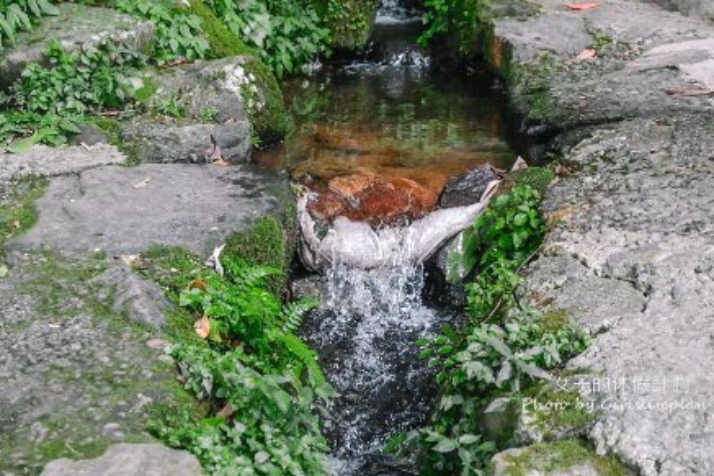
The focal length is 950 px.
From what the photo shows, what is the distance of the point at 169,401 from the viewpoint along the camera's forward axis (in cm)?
340

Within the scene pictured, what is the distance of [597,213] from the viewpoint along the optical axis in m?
4.80

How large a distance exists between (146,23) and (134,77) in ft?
1.46

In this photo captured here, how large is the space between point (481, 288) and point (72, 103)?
2.77 metres

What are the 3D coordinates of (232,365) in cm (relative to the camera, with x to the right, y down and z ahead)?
(-48, 49, 366)

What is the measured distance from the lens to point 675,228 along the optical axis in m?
4.55

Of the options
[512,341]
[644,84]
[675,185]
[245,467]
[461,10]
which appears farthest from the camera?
[461,10]

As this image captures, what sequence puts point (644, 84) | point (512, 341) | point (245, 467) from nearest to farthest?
point (245, 467), point (512, 341), point (644, 84)

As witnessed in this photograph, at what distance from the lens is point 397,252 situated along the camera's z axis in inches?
220

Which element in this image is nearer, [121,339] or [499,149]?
[121,339]

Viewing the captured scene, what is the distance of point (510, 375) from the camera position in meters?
3.71

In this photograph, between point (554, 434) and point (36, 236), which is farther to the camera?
point (36, 236)

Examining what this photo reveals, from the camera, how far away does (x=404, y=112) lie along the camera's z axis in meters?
7.63

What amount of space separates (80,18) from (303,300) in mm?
2556

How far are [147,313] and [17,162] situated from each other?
1842 mm

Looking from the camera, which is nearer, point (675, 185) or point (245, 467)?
point (245, 467)

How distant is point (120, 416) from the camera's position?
10.8 ft

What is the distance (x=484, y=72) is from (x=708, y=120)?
8.68 ft

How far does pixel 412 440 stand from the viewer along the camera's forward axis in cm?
410

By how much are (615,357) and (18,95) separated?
152 inches

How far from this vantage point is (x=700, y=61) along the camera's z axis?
6.64 m

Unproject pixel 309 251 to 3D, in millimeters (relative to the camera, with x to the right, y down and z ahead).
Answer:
(-278, 76, 5554)

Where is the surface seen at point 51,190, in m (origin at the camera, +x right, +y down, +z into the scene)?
(-1.61, -0.25, 4.92)
